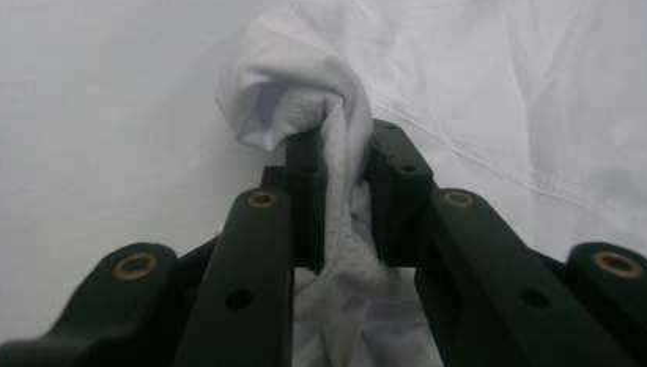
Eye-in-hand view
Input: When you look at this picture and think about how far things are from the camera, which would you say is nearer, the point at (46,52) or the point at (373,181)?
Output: point at (373,181)
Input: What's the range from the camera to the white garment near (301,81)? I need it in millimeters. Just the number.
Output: 86
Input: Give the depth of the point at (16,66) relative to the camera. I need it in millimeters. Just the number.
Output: 108
